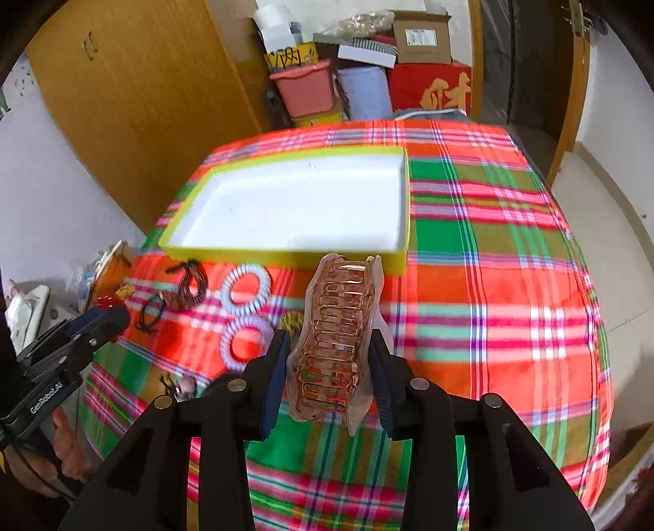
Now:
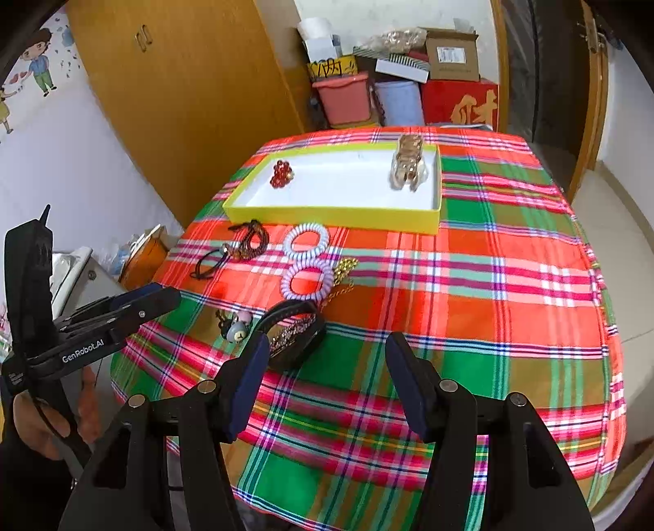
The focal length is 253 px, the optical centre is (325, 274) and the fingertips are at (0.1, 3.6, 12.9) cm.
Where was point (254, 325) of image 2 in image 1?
[199, 395]
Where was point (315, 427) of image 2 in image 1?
[272, 504]
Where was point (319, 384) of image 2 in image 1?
[269, 466]
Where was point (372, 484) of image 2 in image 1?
out of view
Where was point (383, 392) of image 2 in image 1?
[337, 476]
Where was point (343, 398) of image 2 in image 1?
[294, 481]
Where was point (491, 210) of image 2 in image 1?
[472, 234]
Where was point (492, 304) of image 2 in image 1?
[469, 368]
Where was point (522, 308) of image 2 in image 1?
[504, 368]
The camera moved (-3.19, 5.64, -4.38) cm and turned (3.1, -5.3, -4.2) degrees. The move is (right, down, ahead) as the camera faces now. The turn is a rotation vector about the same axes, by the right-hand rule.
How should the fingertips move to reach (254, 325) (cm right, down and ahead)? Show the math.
In image 1: (199, 395)
Lens distortion: too large to triangulate
Estimated depth ≈ 22.5 cm
Right of the camera ≈ -6.6 cm
Down from the camera ≈ 4.7 cm
From the fingertips = (right, down, depth) - fingertips = (-6.6, 4.7, 22.5) - (0.1, 3.6, 12.9) = (-6.7, 1.1, 9.6) cm
Would the fingertips close on that exact spot? no
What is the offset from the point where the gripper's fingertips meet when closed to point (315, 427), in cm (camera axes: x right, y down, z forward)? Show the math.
In image 1: (272, 504)
Lens distortion: too large to triangulate
Estimated depth ≈ 15.7 cm
Right of the camera ≈ -0.7 cm
Down from the camera ≈ 11.0 cm
From the fingertips = (right, down, depth) - fingertips = (-0.7, 11.0, 15.7) - (0.1, 3.6, 12.9) = (-0.8, 7.4, 2.8) cm
Would the fingertips close on that exact spot? no
